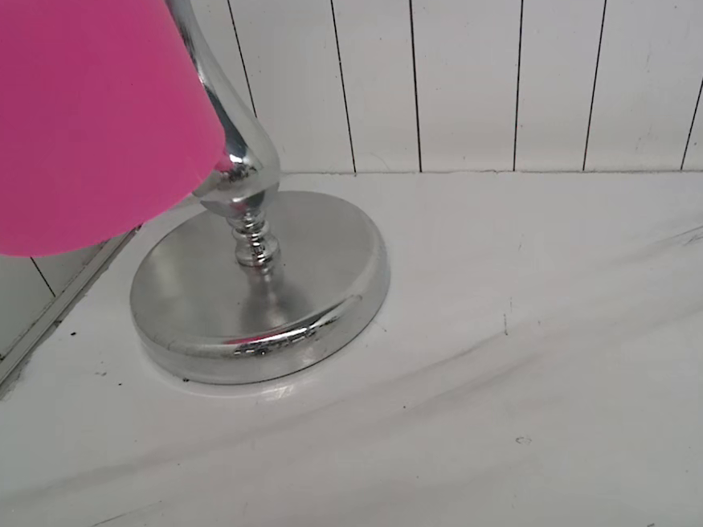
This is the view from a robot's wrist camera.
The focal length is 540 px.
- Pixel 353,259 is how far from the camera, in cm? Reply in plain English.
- From the viewpoint of this photo, pixel 353,259 is 30.2 centimeters away.
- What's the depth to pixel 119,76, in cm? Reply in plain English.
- In camera coordinates, pixel 119,76 has a depth of 14.6 centimeters.
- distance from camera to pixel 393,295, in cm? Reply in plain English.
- The distance from the camera to pixel 393,295 is 30.7 centimeters.
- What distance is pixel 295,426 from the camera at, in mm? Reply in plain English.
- The z-distance from the camera to pixel 295,426 is 248 millimeters.
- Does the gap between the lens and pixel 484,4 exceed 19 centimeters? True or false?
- true
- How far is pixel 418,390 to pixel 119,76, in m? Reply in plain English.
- A straight line from pixel 418,390 to pixel 119,76 would be 0.172 meters long.
